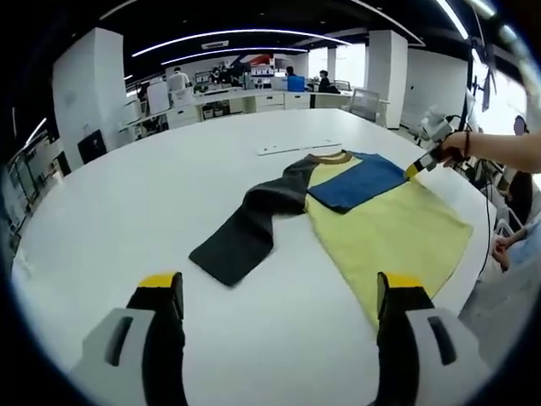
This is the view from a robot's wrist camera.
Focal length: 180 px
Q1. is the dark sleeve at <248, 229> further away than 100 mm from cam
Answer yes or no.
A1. Yes.

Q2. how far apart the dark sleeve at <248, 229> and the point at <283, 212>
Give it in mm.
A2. 73

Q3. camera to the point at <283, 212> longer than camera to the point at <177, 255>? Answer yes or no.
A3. Yes.

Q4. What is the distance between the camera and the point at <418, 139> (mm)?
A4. 2139

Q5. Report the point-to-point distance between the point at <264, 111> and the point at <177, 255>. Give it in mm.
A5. 2308

